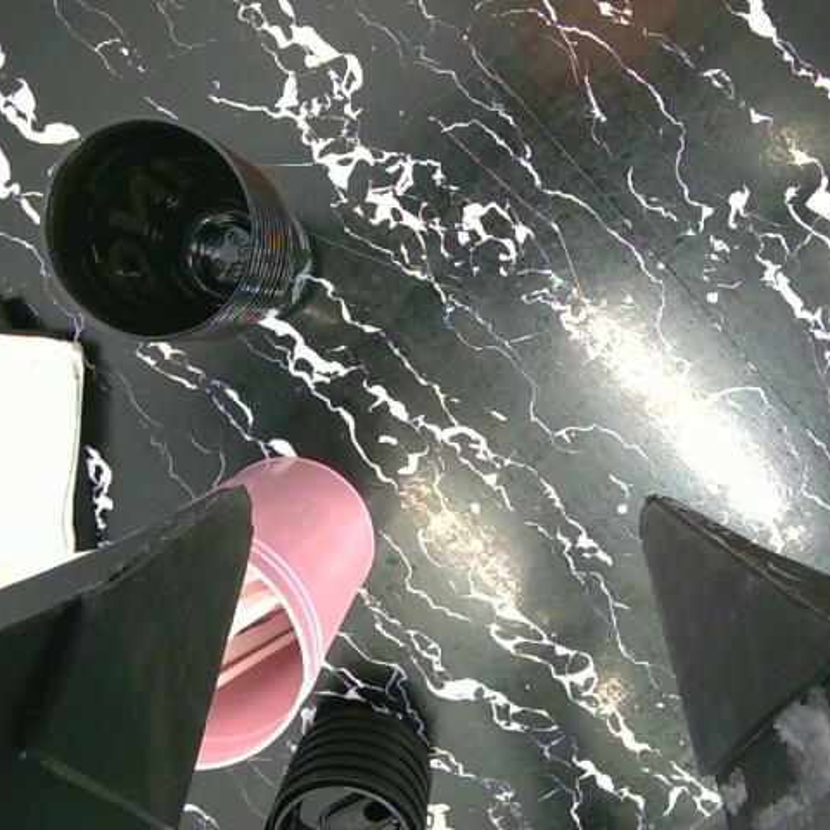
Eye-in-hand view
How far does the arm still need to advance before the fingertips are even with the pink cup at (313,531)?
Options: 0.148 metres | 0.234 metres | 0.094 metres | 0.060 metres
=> 0.094 metres
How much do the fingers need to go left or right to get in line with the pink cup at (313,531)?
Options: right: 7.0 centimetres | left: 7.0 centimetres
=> left: 7.0 centimetres
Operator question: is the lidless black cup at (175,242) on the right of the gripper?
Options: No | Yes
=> No
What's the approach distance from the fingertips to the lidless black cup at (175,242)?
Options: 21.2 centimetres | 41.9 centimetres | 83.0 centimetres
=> 21.2 centimetres
